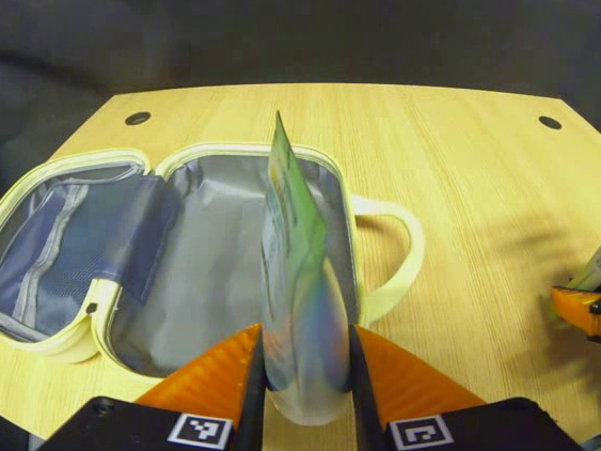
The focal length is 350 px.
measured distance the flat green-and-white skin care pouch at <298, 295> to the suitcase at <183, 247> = 11.5 inches
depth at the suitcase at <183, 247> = 14.6 inches
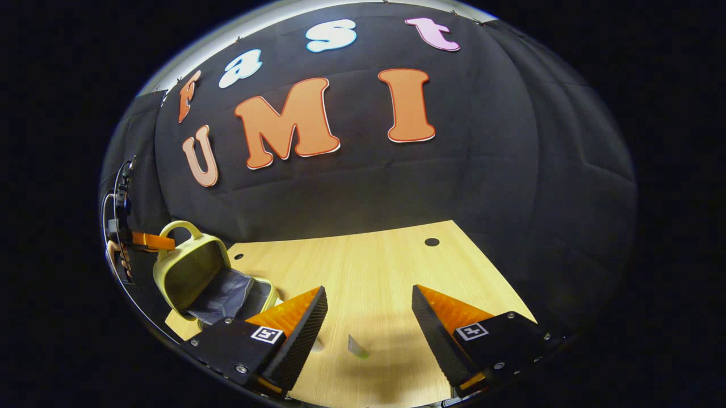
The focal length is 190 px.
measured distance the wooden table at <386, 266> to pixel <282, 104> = 27.7 inches
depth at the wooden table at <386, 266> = 20.3 inches
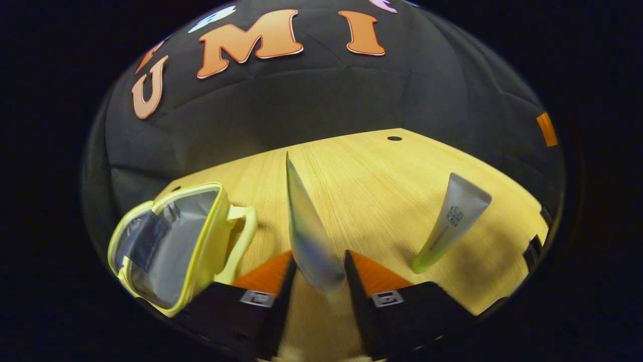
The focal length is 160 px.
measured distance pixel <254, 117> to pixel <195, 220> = 16.8 inches
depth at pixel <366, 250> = 6.8 inches
